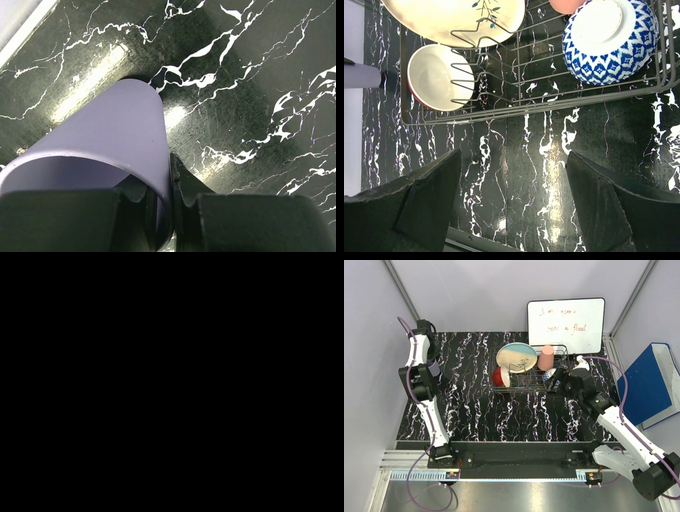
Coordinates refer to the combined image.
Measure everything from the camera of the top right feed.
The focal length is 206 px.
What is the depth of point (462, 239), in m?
0.44
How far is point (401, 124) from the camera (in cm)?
56.3
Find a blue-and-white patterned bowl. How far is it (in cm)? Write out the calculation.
Pixel: (609, 39)
Opposite edges: (562, 42), (656, 42)
Size in the image = 656 - 562 = 94 px
True size: about 10.7 cm
Depth = focal length * true size / size in the image = 206 * 10.7 / 94 = 23.4 cm
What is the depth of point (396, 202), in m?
0.07
